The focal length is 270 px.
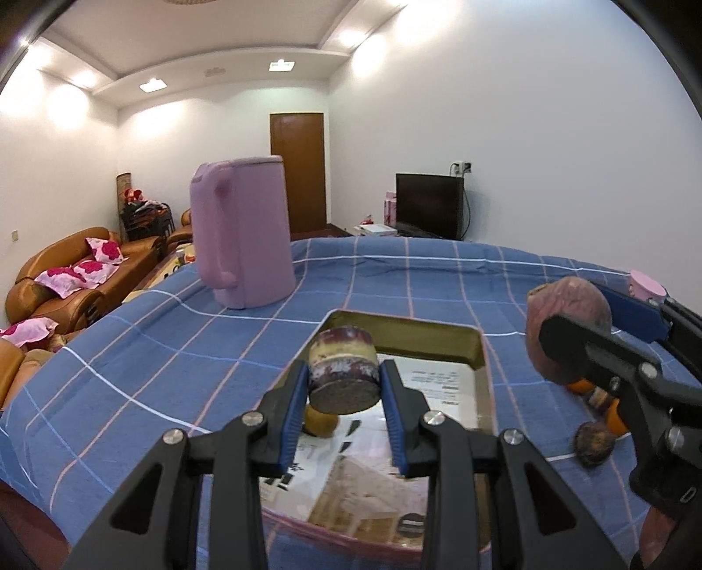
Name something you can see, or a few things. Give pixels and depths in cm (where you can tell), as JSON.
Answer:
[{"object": "tin tray", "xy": [481, 350], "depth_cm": 20.8}, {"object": "yellow fruit", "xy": [323, 422], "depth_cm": 17.3}, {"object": "round brownish-purple fruit", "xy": [567, 298], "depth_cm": 8.3}, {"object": "blue checked tabletop", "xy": [174, 350], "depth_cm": 27.1}, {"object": "small dark fruit", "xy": [594, 442]}, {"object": "pink kettle", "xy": [241, 231], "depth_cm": 33.4}]

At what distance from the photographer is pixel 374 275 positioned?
445 mm

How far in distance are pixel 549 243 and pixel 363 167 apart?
2492 mm

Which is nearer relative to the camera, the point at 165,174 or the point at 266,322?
the point at 266,322

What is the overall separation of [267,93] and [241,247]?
14.645ft

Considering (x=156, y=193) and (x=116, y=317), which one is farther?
(x=156, y=193)

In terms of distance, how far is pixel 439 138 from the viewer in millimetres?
1657

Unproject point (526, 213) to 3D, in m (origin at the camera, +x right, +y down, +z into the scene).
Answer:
(0.997, -0.471, 1.162)

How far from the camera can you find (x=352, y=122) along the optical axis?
9.825 feet

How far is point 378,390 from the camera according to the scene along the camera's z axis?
10.9 centimetres

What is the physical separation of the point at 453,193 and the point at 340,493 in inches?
68.12

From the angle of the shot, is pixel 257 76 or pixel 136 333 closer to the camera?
pixel 136 333

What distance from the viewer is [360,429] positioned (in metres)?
0.189

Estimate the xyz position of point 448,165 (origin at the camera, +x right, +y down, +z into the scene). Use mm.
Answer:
(759, -975, 1665)

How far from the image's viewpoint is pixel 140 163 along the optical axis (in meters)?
2.894

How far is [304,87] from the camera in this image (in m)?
3.378

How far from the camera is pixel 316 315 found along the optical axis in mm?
352

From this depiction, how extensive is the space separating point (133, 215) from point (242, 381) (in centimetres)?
407.7
